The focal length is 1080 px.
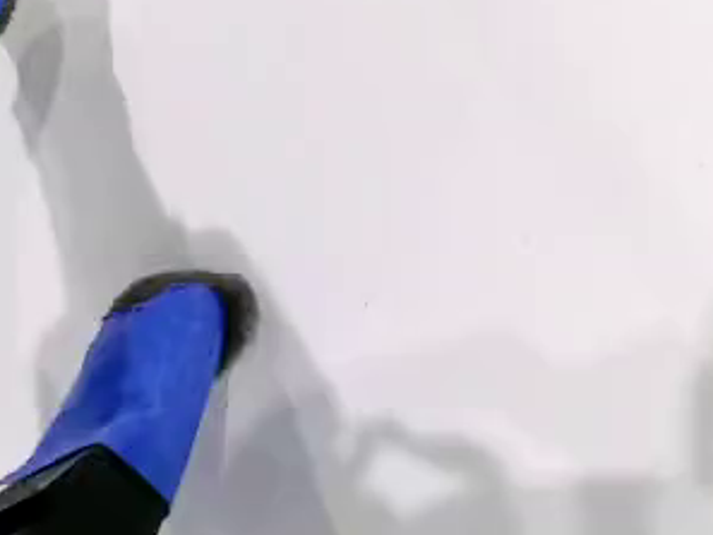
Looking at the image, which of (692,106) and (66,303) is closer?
(692,106)

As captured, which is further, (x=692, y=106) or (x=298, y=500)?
(x=298, y=500)

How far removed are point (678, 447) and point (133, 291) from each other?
0.074m

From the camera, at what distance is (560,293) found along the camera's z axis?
12.7 cm

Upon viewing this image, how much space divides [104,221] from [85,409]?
4.0cm

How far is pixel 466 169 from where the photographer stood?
0.129 meters

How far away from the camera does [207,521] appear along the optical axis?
16.0 centimetres

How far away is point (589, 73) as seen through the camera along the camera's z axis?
0.395 ft

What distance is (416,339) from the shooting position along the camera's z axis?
0.137 meters

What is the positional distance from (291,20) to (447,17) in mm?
21

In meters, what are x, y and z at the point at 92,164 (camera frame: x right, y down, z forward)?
(-0.039, -0.015, 0.157)

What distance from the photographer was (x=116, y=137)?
0.154 metres

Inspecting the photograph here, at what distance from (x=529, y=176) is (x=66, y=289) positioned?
76mm

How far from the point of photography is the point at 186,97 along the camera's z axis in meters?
0.146

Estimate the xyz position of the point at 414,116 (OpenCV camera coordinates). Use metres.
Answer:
(0.007, -0.018, 0.131)

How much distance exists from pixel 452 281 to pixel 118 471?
1.79 inches

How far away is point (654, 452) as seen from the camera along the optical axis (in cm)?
12.6

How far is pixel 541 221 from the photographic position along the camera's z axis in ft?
0.415

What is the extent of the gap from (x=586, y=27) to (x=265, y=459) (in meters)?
0.073

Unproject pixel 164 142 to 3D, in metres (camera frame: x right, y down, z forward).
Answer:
(-0.027, -0.017, 0.150)
